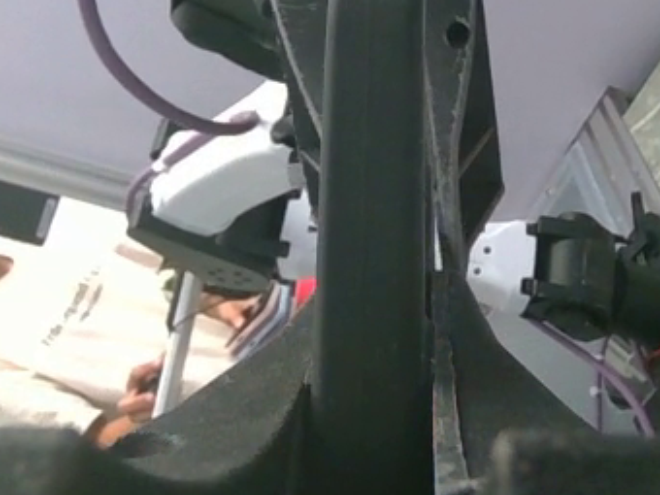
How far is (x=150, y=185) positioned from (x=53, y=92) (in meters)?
0.349

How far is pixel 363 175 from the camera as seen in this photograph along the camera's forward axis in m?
0.098

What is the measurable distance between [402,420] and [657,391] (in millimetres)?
657

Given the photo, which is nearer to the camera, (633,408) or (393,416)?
(393,416)

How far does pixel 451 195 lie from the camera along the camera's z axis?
0.242m

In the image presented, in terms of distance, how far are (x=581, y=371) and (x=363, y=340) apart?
0.748m

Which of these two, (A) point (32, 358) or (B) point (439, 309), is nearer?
(B) point (439, 309)

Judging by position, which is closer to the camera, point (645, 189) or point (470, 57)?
point (470, 57)

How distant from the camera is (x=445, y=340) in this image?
105mm

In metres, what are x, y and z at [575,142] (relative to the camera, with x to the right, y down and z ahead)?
(0.281, -0.119, 0.929)

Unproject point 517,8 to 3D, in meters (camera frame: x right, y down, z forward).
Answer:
(0.192, -0.244, 0.830)

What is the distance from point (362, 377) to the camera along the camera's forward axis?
93 millimetres

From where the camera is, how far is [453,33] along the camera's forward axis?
265mm

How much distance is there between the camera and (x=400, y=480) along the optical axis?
0.298 ft

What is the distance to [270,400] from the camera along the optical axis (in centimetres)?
8.8

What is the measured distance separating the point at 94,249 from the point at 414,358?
1505 mm

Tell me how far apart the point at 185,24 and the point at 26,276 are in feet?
3.959

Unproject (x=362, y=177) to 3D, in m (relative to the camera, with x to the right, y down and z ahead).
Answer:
(0.004, -0.008, 0.098)

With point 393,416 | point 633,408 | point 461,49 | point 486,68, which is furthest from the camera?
point 633,408

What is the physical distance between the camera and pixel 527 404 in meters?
0.084

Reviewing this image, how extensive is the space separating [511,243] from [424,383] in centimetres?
56.1

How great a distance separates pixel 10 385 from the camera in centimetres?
139.2

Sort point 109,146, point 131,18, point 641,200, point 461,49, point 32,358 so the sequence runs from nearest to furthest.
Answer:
point 461,49 < point 641,200 < point 131,18 < point 109,146 < point 32,358
